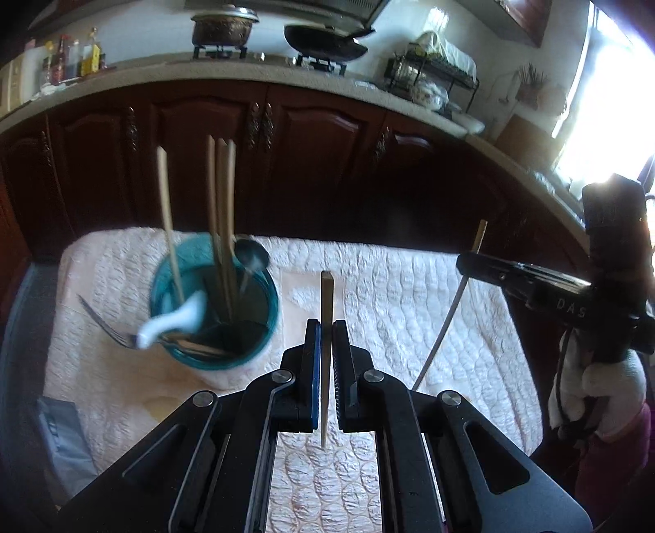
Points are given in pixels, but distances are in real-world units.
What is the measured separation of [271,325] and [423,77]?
1.299m

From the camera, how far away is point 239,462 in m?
0.043

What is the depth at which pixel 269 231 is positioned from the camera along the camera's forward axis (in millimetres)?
988

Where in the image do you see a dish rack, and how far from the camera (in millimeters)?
[433, 74], 978 millimeters

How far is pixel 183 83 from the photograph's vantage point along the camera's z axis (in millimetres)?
476

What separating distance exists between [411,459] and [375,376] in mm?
36

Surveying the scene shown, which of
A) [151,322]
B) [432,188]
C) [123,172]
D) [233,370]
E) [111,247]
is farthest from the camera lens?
[432,188]

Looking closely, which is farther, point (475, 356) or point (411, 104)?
point (411, 104)

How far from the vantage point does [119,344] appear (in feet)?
0.768

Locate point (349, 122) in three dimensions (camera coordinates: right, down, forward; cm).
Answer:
(8.3, -47.5, 72.5)

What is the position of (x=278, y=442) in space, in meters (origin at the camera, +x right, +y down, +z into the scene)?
(-0.051, 0.194, 0.231)

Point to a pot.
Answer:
(223,26)

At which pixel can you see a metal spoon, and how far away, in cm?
(251,253), 21.5 cm

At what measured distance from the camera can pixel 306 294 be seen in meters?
0.373

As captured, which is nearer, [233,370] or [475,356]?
[233,370]

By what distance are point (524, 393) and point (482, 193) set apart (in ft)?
2.447

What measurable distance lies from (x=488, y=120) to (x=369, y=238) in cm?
111.4

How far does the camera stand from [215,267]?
23.6 cm

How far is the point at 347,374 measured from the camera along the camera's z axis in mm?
82

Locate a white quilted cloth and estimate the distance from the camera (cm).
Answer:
(409, 296), 42.3 cm

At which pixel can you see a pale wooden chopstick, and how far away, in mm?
(326, 296), 114 mm

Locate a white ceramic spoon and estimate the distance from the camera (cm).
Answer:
(172, 324), 18.2 cm

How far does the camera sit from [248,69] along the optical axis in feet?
1.647
